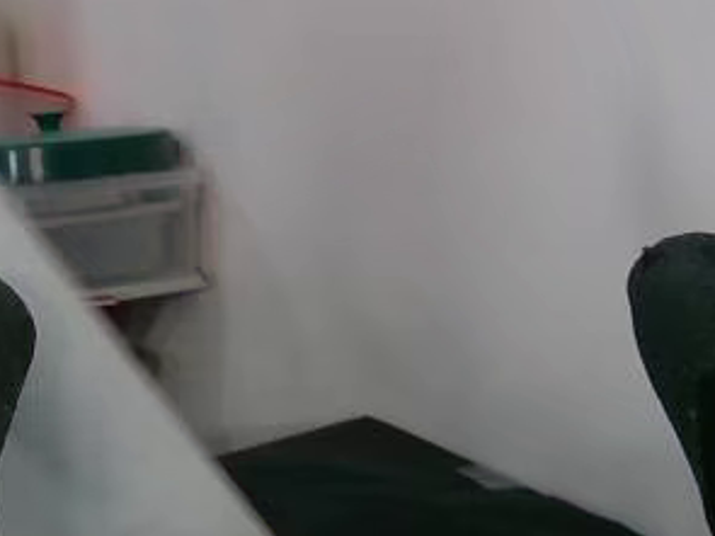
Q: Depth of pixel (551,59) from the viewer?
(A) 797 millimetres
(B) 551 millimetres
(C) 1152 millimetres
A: (A) 797 millimetres
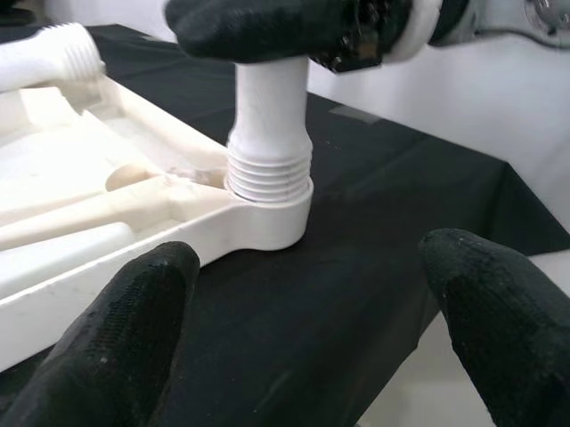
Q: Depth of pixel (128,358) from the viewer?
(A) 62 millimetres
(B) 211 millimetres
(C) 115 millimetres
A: (A) 62 millimetres
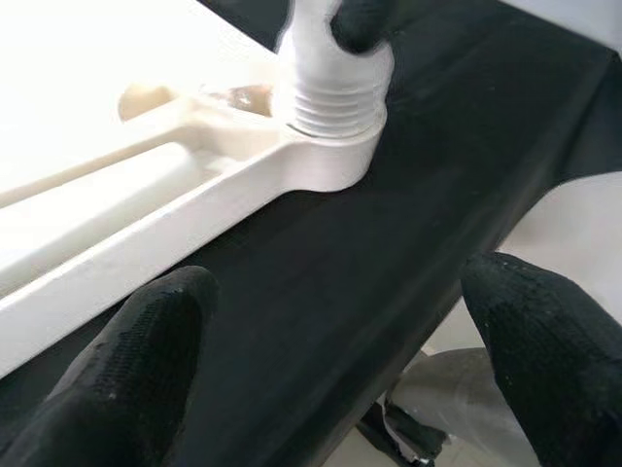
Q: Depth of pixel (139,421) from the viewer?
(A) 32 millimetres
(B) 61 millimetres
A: (B) 61 millimetres
